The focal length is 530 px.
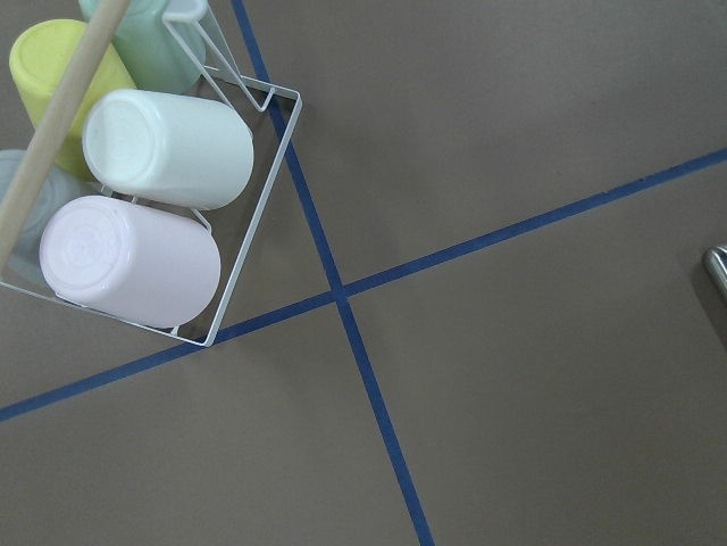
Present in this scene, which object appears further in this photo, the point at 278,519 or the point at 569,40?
the point at 569,40

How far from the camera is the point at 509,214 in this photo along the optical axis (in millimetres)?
433

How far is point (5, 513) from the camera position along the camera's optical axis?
1.317 ft

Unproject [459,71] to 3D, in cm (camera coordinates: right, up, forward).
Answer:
(8.3, 17.9, 46.1)

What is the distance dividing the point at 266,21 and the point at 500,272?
307 millimetres

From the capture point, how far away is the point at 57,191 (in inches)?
11.52

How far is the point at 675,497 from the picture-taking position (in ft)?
1.258

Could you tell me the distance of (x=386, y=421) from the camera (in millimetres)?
403

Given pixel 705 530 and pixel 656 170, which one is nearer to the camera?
pixel 705 530

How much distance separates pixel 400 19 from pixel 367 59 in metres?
0.049

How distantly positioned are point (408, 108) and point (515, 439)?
0.283 metres

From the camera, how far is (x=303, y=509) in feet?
1.289

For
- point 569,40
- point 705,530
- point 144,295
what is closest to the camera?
point 144,295

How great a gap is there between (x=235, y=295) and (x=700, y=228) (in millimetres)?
378

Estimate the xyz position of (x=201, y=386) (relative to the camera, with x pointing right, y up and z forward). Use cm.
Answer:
(-12.7, -8.6, 41.5)

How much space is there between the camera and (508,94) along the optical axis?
1.490 ft

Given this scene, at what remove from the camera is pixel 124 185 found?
294mm

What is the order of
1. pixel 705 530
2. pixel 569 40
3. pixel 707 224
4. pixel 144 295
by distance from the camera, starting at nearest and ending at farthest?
pixel 144 295 → pixel 705 530 → pixel 707 224 → pixel 569 40

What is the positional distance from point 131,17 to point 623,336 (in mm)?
404

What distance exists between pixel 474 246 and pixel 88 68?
29.2 cm

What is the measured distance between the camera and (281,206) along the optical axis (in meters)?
0.443

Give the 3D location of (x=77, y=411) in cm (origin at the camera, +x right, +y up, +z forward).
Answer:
(-22.5, -10.6, 41.5)

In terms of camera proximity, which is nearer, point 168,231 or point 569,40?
point 168,231
